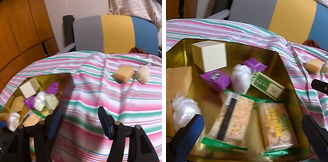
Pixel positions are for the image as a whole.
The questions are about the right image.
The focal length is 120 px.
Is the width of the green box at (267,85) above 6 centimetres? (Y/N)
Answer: N.
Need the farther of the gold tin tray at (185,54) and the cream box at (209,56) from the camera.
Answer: Comparing the cream box at (209,56) and the gold tin tray at (185,54), the more distant object is the gold tin tray.
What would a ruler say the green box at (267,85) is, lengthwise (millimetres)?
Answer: Based on the photo, the length of the green box at (267,85) is estimated at 71 millimetres.
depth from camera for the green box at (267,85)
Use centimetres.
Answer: The distance between the lens and the green box at (267,85) is 23.0 centimetres.
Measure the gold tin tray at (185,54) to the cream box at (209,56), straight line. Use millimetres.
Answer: The cream box at (209,56) lies at a distance from the gold tin tray at (185,54) of about 142 millimetres.
